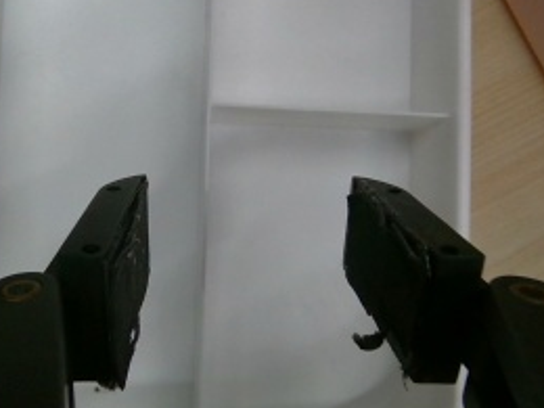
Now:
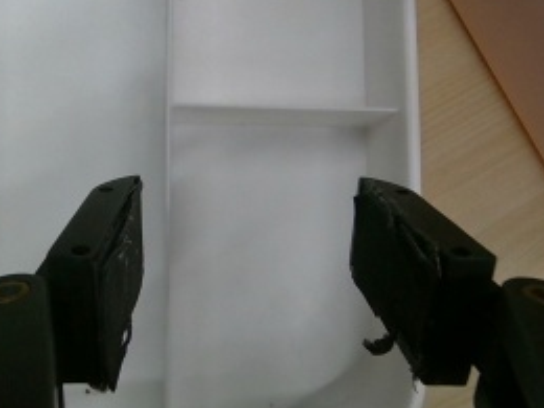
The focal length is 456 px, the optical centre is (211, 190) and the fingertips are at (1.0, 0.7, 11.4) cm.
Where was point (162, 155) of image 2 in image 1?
[200, 152]
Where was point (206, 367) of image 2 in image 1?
[236, 370]
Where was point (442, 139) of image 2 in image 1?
[490, 146]
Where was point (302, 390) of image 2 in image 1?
[335, 399]
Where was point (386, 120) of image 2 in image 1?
[433, 125]
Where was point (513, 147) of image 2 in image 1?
out of view
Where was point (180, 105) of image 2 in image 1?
[219, 104]
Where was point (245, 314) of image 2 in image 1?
[278, 318]
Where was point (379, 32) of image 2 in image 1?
[429, 33]
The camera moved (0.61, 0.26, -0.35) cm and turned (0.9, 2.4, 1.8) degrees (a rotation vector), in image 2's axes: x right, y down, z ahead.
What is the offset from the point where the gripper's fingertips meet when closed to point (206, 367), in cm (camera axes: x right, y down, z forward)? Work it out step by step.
Same point in image 1: (236, 370)
Lens distortion: small
With the camera's turn undone = (236, 370) rotated by (-0.9, -2.4, -1.8) degrees = (223, 377)
Disparity in x = 223 − 206 = 17 px
Pixels from centre = 223 − 211 = 12 px
Depth = (focal length × move right − pixels from centre × move ahead) ÷ disparity = (456 × 0.61 − 12 × (-0.35)) ÷ 17 = (278.16 − (-4.2)) ÷ 17 = 282.36 ÷ 17 = 16.6 cm
Right of the camera = (x − centre x) × depth ÷ focal length = (206 − 211) × 16.6 ÷ 456 = -0.2 cm
Down from the camera = (y − centre y) × depth ÷ focal length = (367 − 190) × 16.6 ÷ 456 = 6.4 cm
Offset = (right, down, depth) − fingertips = (-0.2, 6.4, 16.6) − (1.0, 0.7, 11.4) = (-1.2, 5.7, 5.2) cm
Between the fingers? no
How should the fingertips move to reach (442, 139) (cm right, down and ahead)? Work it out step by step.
Same point in image 1: (490, 146)
Lens distortion: small
With the camera's turn undone = (490, 146) rotated by (-0.9, -2.4, -1.8) degrees = (463, 146)
Disparity in x = 463 − 442 = 21 px
Pixels from centre = 463 − 211 = 252 px
Depth = (focal length × move right − pixels from centre × move ahead) ÷ disparity = (456 × 0.61 − 252 × (-0.35)) ÷ 21 = (278.16 − (-88.2)) ÷ 21 = 366.36 ÷ 21 = 17.4 cm
Right of the camera = (x − centre x) × depth ÷ focal length = (442 − 211) × 17.4 ÷ 456 = 8.8 cm
Down from the camera = (y − centre y) × depth ÷ focal length = (139 − 190) × 17.4 ÷ 456 = -1.9 cm
Offset = (right, down, depth) − fingertips = (8.8, -1.9, 17.4) − (1.0, 0.7, 11.4) = (7.8, -2.6, 6.0) cm
Between the fingers? no
